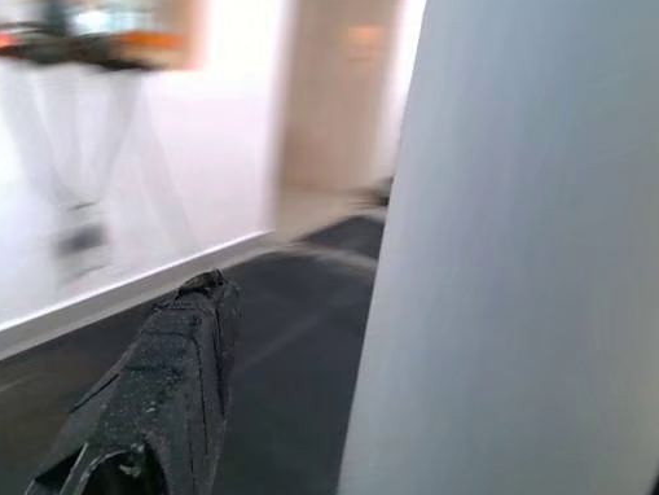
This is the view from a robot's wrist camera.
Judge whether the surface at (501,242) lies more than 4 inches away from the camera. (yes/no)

No.

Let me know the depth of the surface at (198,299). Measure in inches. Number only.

3.5

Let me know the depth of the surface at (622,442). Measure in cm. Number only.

5.9

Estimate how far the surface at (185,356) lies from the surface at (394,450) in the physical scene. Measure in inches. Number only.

1.2

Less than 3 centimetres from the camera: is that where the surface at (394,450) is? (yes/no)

No.

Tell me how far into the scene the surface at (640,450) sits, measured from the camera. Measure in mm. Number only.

59

